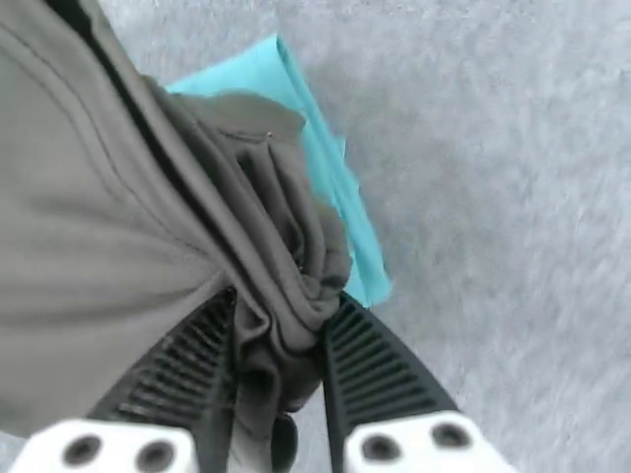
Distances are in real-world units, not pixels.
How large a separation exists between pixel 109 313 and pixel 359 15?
190 millimetres

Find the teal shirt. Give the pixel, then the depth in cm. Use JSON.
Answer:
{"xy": [315, 128], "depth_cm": 21.3}

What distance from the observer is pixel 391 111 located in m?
0.24

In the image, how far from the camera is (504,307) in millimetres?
240

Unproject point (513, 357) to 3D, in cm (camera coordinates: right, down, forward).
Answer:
(10.9, 6.7, 24.1)

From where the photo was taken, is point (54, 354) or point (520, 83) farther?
point (520, 83)

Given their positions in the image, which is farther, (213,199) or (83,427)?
(213,199)

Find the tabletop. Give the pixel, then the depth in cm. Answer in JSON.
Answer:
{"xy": [493, 149], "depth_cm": 23.8}

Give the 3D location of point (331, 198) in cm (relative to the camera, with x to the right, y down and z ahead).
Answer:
(1.0, -1.6, 20.9)

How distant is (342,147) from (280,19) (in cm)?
7.5

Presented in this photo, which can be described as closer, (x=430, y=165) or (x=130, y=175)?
(x=130, y=175)

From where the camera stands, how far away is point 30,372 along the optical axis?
155mm

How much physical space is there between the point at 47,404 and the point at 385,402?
0.13m

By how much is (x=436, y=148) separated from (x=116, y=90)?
0.550 ft

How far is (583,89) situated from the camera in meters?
0.24

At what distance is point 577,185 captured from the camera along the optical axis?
238mm

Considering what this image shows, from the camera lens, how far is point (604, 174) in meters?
0.24

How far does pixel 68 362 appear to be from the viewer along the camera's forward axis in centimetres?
15.3

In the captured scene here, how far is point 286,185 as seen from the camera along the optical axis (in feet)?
0.42

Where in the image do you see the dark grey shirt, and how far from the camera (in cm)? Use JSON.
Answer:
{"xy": [118, 197], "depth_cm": 13.5}
